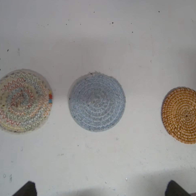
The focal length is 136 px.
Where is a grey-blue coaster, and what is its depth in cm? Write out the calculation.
Pixel: (96, 103)
Opposite edges: (86, 129), (106, 74)
Size in the image = √((106 − 86)² + (129 − 74)²) = 59 px
Actual size ≈ 10.6 cm
Distance = focal length × actual size ÷ size in the image = 136 × 10.6 ÷ 59 = 24.4 cm
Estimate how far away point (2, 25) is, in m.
0.26
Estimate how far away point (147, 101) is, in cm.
27.5
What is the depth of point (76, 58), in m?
0.27
